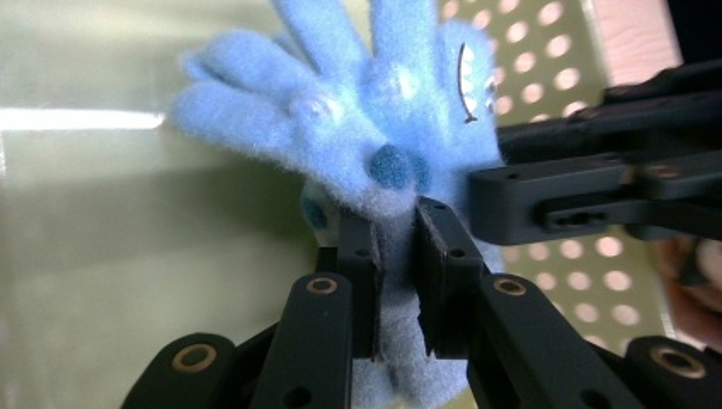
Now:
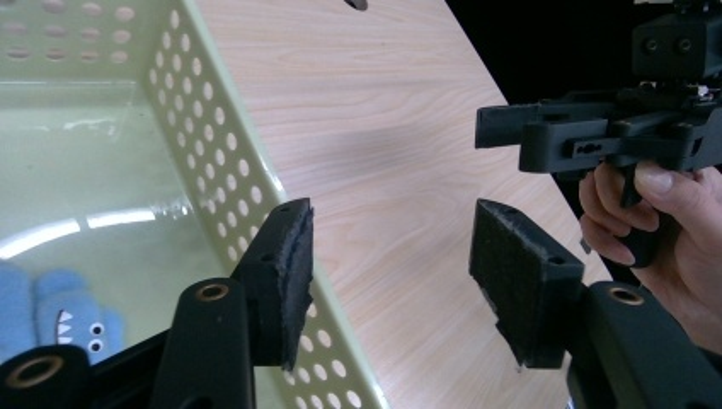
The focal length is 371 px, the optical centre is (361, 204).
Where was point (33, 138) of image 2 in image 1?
out of view
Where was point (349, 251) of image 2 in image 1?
hidden
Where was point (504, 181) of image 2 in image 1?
hidden
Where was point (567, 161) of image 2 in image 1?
moved
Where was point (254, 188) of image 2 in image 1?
[556, 39]
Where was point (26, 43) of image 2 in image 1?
out of view
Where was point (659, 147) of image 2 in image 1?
moved
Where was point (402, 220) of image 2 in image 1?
hidden
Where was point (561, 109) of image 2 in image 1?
moved
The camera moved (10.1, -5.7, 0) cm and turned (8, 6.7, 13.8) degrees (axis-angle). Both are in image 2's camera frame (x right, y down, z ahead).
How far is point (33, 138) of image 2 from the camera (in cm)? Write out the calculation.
Match in image 1: out of view, so can't triangulate
Depth ≈ 19.2 cm
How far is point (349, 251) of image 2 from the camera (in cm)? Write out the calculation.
Match in image 1: hidden, so can't triangulate
Depth ≈ 29.0 cm
